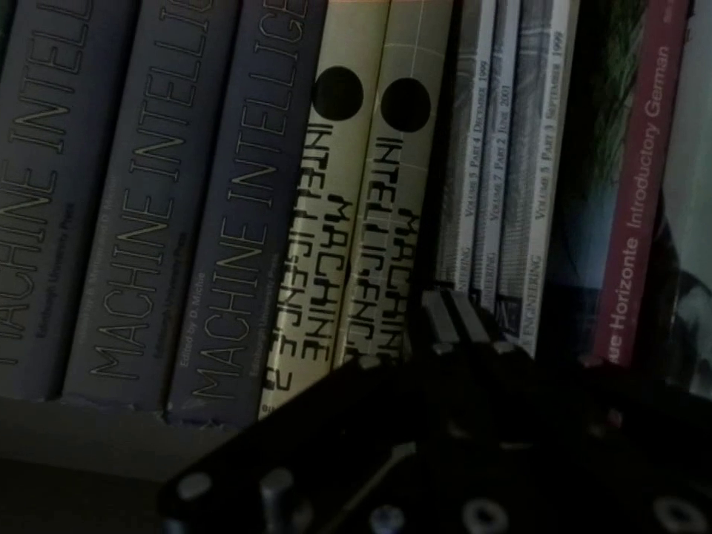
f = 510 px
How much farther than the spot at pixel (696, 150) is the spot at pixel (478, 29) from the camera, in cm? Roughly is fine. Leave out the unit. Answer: 3
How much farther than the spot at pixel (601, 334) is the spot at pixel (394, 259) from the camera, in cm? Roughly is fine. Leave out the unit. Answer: 4
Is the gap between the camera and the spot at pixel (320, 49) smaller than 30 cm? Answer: Yes
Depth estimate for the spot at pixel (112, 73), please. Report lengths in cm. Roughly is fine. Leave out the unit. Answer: 20
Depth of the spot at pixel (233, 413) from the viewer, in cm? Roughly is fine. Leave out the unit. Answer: 22
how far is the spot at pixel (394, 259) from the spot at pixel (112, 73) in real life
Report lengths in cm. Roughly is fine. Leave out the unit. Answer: 14
